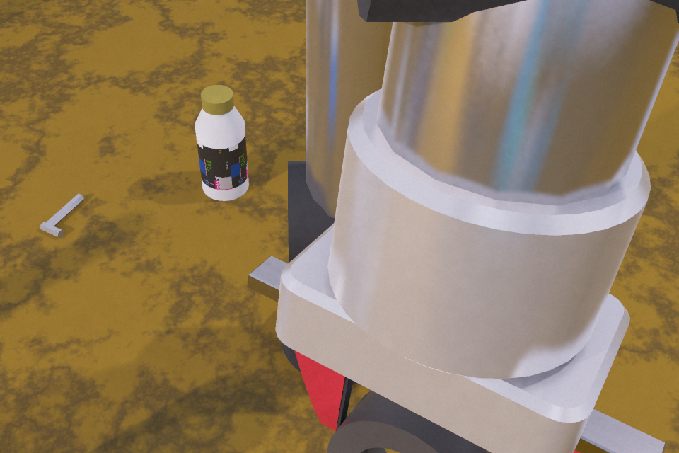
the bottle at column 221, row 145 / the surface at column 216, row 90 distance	5 centimeters
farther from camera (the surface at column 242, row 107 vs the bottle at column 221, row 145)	the surface at column 242, row 107
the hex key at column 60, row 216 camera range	76 centimeters
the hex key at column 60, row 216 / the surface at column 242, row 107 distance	25 centimeters
